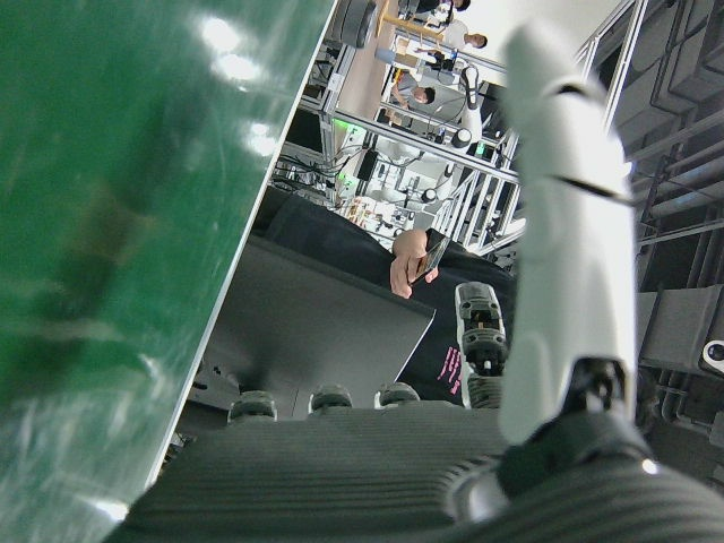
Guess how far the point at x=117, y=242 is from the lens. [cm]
13 cm
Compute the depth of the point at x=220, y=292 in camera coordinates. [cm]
24 cm
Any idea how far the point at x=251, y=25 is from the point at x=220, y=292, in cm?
12 cm
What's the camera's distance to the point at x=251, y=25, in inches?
7 in
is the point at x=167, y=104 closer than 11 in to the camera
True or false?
True
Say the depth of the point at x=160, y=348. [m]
0.19 m
